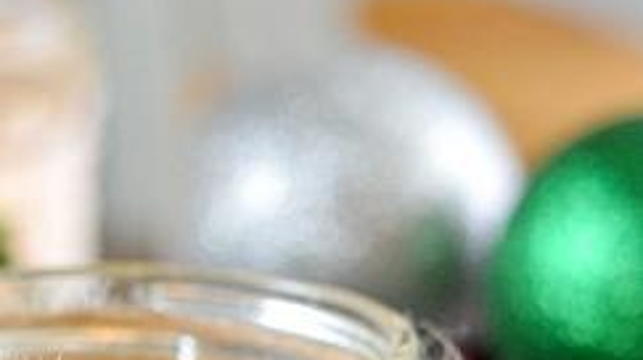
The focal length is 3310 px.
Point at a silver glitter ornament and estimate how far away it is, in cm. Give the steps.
Pixel: (355, 183)
Edges: (189, 170), (517, 194)
Span in the image = sqrt((517 - 189)**2 + (194 - 170)**2) = 329 px
Physical span ~ 7.3 cm
Distance from the camera = focal length * physical span / span in the image = 3310 * 7.3 / 329 = 73.4 cm
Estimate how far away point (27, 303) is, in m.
0.524
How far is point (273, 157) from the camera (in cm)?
73.9
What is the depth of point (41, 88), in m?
0.753
